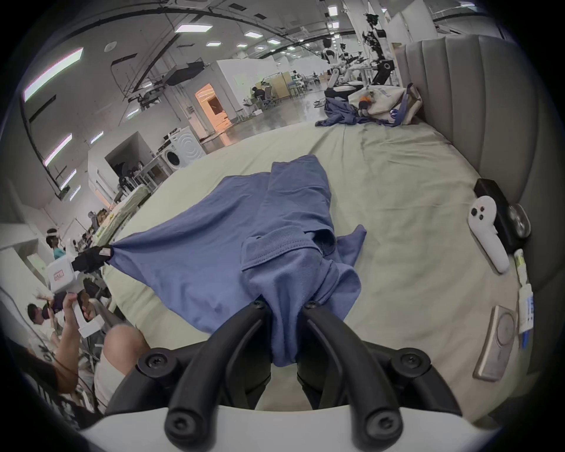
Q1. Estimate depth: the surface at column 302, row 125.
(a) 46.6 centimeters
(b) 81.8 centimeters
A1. b

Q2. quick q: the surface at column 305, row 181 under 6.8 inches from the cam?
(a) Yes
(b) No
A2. b

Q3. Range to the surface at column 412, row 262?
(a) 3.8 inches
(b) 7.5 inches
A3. b

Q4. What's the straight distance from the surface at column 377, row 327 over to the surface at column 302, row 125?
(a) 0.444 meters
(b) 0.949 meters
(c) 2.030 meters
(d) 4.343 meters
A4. b

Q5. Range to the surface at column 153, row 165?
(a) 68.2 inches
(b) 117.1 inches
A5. b

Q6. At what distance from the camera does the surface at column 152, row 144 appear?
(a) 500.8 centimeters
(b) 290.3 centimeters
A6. a

